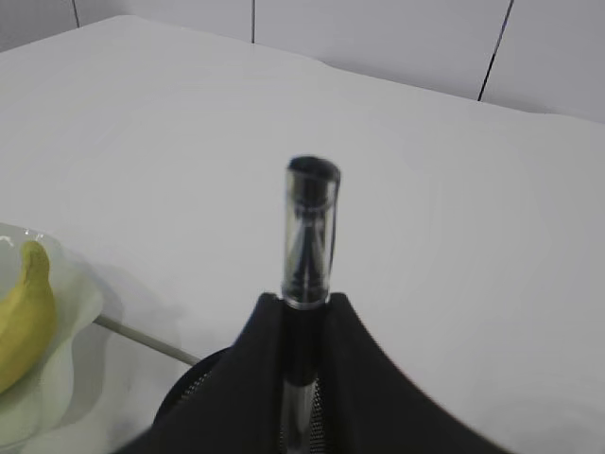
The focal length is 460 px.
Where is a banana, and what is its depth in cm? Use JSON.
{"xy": [28, 314], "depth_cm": 26.7}
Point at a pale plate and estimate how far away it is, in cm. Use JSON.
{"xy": [34, 406], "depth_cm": 27.0}
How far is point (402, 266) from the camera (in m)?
0.404
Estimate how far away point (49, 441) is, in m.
0.264
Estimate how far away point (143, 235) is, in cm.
41.3
